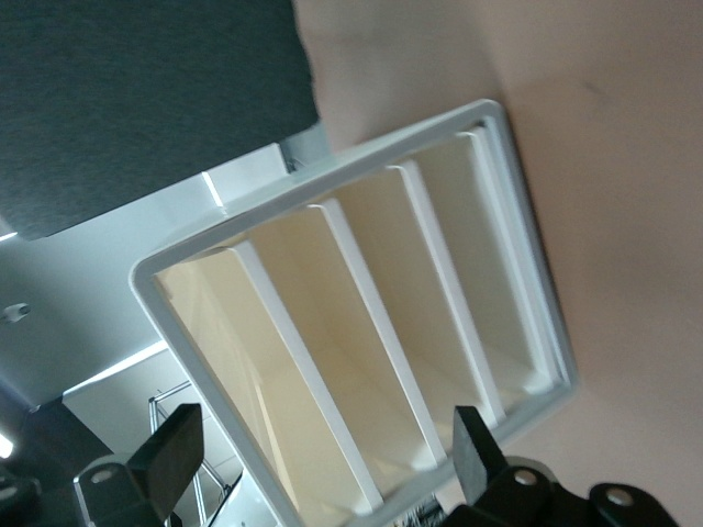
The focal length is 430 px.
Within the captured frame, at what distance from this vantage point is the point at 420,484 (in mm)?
361

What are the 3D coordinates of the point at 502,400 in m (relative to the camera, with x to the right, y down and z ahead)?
(0.143, 0.128, 0.410)

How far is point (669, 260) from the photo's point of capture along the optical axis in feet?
0.86

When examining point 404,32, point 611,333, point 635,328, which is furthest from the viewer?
point 404,32

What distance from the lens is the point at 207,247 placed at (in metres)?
0.27

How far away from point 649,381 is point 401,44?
1.207 ft

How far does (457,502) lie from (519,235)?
0.83 meters

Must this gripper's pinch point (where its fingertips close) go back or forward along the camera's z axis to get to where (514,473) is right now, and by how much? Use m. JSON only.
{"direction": "back", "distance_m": 0.057}

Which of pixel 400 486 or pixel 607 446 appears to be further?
pixel 607 446

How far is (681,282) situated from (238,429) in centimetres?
30.4

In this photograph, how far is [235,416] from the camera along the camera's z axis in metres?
0.30

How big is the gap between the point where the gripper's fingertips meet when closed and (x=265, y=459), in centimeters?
17.2

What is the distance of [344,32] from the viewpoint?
0.51 meters

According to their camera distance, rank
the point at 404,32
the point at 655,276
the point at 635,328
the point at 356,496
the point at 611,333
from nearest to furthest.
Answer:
1. the point at 655,276
2. the point at 635,328
3. the point at 611,333
4. the point at 356,496
5. the point at 404,32

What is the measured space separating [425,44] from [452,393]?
1.102 feet

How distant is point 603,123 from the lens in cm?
26.1

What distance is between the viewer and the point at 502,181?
34.4 centimetres

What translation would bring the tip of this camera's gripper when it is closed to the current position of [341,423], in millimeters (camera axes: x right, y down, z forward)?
(0, 56, 159)

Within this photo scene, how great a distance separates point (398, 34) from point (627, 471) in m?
0.47

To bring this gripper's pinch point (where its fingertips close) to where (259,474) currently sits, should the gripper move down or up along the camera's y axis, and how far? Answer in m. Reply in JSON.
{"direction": "down", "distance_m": 0.087}

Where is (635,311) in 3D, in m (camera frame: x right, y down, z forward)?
(0.202, 0.031, 0.304)

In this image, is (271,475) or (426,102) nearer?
(271,475)

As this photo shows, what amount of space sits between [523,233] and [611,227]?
7.3 cm

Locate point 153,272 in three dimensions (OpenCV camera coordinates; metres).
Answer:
(-0.125, 0.003, 0.262)

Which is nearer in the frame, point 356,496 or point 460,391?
point 356,496

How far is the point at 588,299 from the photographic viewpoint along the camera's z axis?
0.34 m

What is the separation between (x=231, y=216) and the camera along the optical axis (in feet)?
0.90
